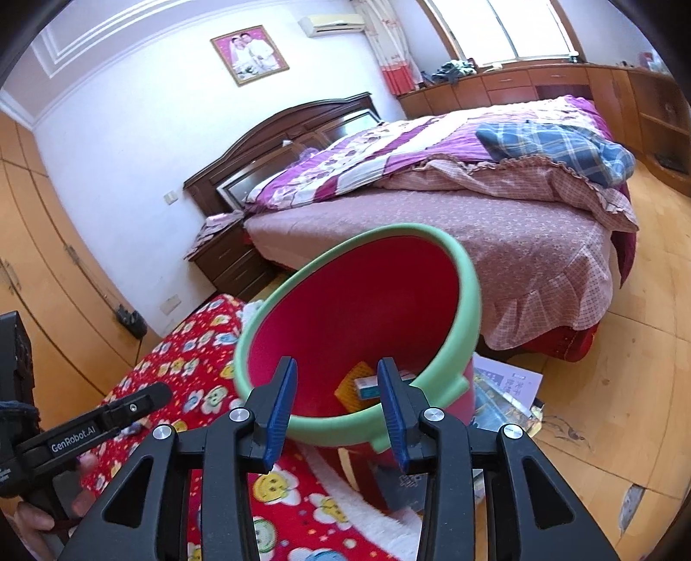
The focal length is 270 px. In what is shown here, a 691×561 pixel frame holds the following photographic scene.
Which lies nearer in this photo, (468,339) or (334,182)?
(468,339)

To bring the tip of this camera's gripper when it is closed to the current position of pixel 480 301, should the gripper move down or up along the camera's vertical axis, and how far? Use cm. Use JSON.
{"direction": "up", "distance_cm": 3.2}

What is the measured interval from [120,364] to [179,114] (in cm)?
186.6

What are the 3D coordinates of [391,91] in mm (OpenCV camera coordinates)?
(624, -2458, 2488)

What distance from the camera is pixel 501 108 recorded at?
1.108m

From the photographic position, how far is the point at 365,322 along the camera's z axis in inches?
15.02

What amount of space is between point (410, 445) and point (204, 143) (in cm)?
231.1

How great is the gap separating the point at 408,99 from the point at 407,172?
273.8 cm

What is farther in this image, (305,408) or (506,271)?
(506,271)

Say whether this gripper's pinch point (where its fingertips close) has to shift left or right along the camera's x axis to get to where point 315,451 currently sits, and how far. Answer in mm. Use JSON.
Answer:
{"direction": "left", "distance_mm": 25}

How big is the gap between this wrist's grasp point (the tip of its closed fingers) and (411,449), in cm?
6.5

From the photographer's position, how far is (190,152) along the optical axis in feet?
5.348

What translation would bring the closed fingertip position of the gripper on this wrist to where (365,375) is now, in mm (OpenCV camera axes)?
(40, 94, 289)

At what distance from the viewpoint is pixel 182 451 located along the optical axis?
0.200ft

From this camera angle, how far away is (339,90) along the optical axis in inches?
85.27

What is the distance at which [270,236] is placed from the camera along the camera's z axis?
1394 millimetres

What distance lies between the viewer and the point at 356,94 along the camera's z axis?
2.285 metres

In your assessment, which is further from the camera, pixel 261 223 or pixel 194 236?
pixel 194 236

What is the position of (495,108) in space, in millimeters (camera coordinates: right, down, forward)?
(1010, -1212, 1189)

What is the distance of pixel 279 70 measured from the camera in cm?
178.6

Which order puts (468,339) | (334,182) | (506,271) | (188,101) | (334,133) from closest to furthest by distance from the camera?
1. (468,339)
2. (506,271)
3. (334,182)
4. (188,101)
5. (334,133)

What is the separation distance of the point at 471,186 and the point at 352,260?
15.55 inches

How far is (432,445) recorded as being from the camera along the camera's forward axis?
0.223 feet

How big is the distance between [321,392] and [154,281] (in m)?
1.965

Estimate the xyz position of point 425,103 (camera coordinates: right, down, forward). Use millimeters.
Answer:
(986, -2218, 2382)

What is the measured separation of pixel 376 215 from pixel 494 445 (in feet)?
2.403

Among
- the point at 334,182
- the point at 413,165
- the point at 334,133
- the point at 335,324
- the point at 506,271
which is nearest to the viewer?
the point at 335,324
